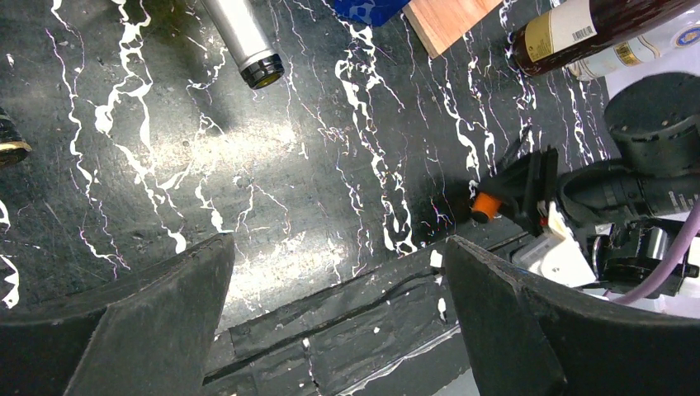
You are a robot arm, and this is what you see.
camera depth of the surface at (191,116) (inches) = 11.5
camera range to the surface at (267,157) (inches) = 12.7
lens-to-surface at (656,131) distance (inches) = 9.5
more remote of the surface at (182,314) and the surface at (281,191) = surface at (281,191)
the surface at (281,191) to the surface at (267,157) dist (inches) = 1.3
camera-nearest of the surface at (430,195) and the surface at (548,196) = surface at (548,196)
